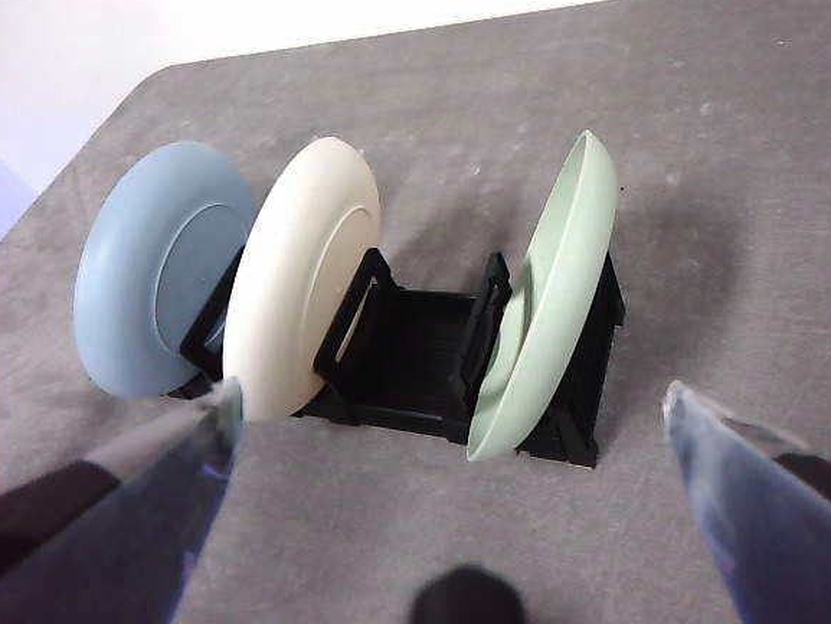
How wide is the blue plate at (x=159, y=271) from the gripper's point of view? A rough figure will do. 4 inches
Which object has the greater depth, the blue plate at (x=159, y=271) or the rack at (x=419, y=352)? the rack
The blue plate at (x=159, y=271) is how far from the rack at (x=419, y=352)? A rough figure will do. 8 inches
